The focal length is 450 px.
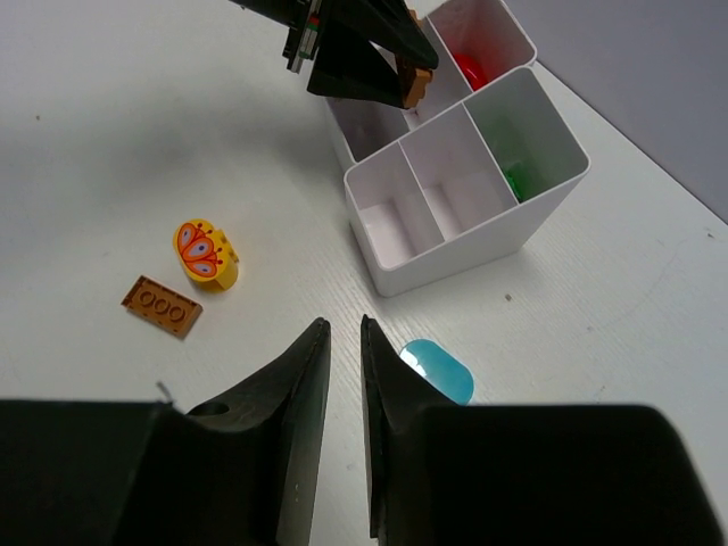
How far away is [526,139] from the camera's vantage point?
13.59 inches

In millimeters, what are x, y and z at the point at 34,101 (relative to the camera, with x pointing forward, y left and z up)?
(491, 368, 199)

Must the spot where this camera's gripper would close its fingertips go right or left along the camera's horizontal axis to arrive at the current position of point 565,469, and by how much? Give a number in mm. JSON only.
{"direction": "right", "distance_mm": 21}

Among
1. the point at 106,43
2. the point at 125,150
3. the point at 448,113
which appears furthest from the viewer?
the point at 106,43

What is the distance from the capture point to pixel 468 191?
1.240ft

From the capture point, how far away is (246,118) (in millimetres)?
476

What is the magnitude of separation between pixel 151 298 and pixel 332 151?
22.5 centimetres

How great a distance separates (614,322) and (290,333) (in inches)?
11.15

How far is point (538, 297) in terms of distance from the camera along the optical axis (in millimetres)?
396

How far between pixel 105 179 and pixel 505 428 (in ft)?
1.687

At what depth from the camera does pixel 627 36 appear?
40.4 cm

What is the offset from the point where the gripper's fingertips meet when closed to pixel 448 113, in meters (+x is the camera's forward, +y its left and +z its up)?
(0.188, -0.070, 0.143)

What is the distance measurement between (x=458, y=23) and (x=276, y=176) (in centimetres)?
21.8

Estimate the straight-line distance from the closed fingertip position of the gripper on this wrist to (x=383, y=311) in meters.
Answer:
0.247

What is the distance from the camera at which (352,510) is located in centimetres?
33.7

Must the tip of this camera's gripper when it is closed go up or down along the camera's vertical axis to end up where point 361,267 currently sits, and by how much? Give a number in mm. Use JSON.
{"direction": "up", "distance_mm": 27}

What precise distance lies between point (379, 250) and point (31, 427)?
38.2cm

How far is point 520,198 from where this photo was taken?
1.257 feet

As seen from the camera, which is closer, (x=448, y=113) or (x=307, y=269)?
(x=448, y=113)

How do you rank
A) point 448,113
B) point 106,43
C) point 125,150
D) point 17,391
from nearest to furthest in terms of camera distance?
1. point 448,113
2. point 17,391
3. point 125,150
4. point 106,43

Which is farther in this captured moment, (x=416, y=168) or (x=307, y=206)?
(x=307, y=206)

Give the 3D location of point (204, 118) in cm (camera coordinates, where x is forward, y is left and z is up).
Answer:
(47.8, 17.3, 17.3)

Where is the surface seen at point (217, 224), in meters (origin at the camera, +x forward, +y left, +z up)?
(0.429, 0.141, 0.053)

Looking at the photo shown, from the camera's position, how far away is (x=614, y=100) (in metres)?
0.448

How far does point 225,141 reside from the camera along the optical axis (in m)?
0.466

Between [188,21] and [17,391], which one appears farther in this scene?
[188,21]
